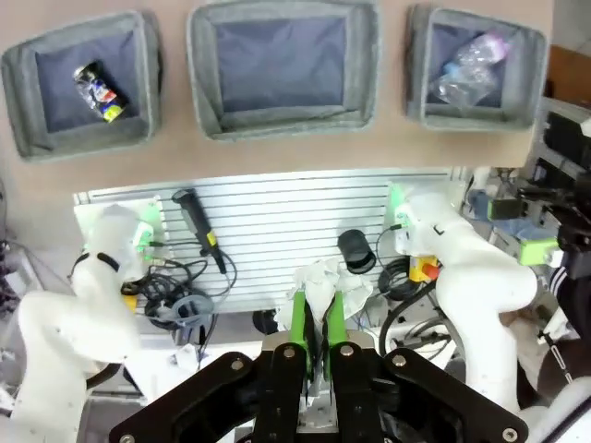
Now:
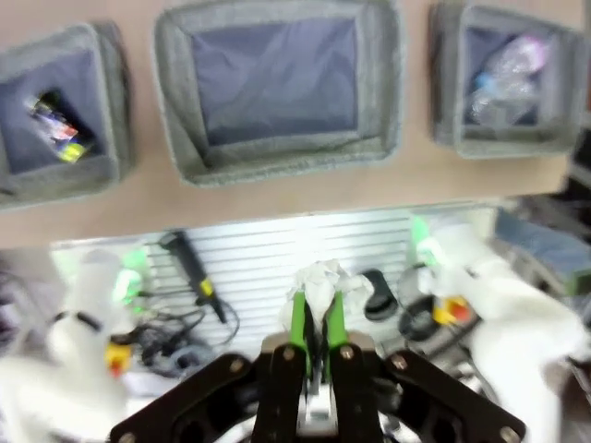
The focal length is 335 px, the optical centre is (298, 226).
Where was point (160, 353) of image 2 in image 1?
[162, 304]
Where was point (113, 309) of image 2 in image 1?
[128, 254]
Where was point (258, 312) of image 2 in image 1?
[254, 264]
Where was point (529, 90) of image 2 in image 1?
[490, 77]
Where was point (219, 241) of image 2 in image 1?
[225, 198]
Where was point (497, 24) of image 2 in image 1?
[465, 23]
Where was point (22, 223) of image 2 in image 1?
[54, 176]
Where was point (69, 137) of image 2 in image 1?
[108, 100]
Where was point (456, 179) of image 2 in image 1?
[426, 149]
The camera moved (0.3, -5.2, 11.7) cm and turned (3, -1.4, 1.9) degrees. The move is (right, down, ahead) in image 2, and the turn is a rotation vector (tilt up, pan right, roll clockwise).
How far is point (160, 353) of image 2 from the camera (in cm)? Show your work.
In image 1: (162, 304)
Lens distortion: too large to triangulate
Depth by eye ≈ 79.7 cm
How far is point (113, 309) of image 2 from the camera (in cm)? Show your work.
In image 1: (128, 254)
Lens distortion: too large to triangulate
Depth by eye ≈ 58.6 cm
